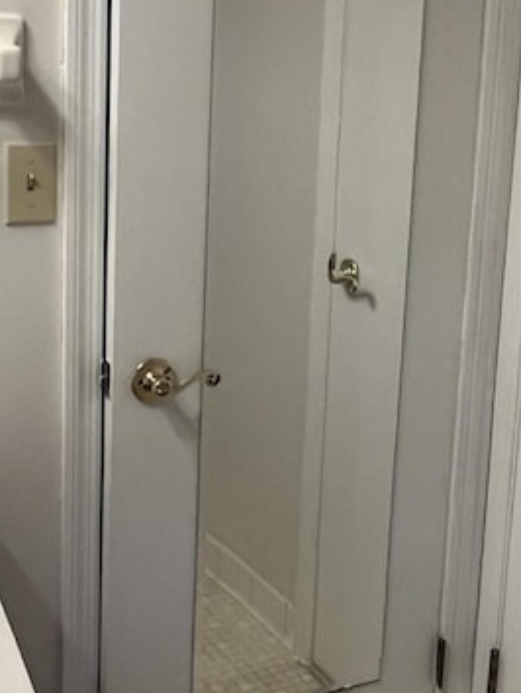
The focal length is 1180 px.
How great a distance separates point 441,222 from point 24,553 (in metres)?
0.78

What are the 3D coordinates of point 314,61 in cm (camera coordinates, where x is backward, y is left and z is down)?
(-165, -8, -41)

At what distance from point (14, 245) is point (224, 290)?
311mm

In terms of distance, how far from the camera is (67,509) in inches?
66.1

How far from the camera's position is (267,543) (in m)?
1.85

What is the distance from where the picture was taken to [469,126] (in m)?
1.78

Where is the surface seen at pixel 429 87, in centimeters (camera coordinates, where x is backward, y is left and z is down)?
(-173, -25, -39)

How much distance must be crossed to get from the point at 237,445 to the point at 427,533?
40 centimetres

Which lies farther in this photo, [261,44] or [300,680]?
[300,680]

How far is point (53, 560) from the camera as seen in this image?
1703 millimetres

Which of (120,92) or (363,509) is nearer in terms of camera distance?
(120,92)

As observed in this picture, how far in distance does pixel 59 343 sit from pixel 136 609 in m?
0.42

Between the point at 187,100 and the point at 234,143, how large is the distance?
100mm

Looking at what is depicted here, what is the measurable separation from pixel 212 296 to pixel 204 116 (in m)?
0.26

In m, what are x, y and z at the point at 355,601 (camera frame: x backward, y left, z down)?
(-1.95, -0.15, 0.41)

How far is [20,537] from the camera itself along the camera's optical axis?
1671 mm

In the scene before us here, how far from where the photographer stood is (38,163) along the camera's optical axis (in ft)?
4.95

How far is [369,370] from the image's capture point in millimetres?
1848

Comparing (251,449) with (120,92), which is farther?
(251,449)

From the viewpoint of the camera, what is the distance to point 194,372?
5.53 ft

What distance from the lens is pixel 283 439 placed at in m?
1.82
